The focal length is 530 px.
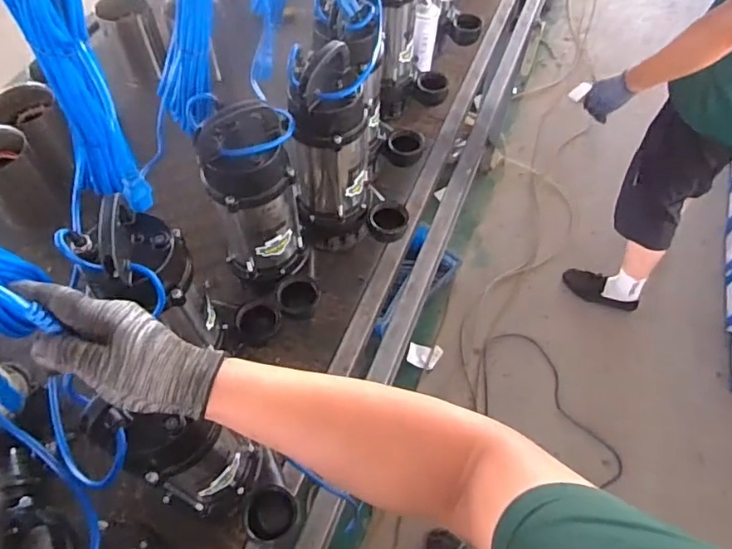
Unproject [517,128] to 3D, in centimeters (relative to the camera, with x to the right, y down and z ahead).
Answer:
(73.1, -70.3, 257.4)

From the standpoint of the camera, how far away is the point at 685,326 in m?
1.884

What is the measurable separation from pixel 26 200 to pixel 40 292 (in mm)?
681

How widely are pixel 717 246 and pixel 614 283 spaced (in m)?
0.627

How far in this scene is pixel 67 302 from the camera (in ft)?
1.388

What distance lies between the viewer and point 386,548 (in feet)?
4.901

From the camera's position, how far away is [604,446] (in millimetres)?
1684

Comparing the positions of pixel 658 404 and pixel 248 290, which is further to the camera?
pixel 658 404

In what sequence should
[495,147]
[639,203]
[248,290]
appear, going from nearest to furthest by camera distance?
[248,290]
[639,203]
[495,147]

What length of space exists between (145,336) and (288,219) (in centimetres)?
44.5

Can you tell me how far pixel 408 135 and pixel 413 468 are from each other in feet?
2.610

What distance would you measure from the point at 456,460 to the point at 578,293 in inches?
67.08

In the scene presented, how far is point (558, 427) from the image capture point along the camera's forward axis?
1734mm

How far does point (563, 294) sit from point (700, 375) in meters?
0.501

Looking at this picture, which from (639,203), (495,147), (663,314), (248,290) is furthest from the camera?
(495,147)

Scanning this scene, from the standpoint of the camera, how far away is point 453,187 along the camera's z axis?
116.3 centimetres

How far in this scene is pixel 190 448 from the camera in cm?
54.8

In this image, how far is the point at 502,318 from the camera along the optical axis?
6.241ft

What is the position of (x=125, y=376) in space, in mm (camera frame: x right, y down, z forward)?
(-185, 79, 410)

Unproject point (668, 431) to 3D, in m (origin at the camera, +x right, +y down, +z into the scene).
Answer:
(0.938, 0.488, 1.653)

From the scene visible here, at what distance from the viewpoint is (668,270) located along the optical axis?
1888 millimetres

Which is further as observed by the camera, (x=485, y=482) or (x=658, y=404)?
(x=658, y=404)

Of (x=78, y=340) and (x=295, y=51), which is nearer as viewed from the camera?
(x=78, y=340)
